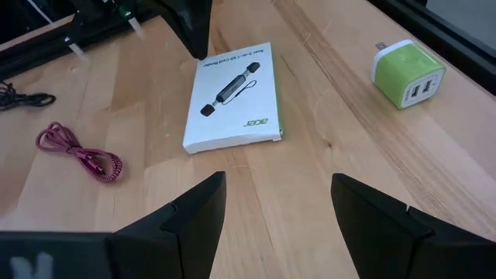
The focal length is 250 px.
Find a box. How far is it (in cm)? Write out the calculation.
Position in the image: (233, 113)
Endpoints: (190, 104), (275, 91)
Size in the image = √((275 - 190)² + (104 - 91)²) = 86 px
True size ≈ 8.2 cm
Depth = focal length · true size / size in the image = 250 · 8.2 / 86 = 23.8 cm
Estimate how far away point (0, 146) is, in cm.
31.6
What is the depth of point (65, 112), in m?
0.322
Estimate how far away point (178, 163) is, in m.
0.224
